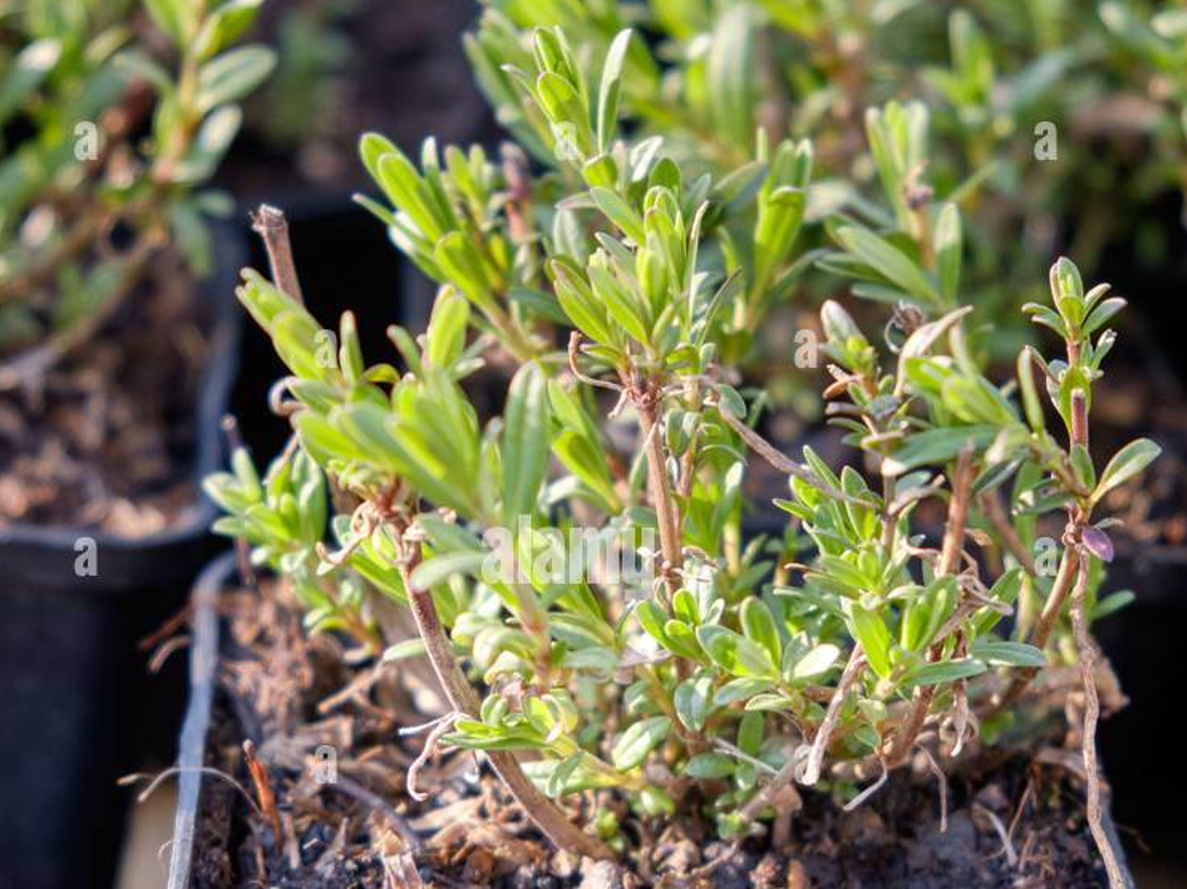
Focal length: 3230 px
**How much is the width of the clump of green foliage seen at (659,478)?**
Maybe 3.5 in.

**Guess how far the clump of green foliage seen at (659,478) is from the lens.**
11.9 in from the camera.

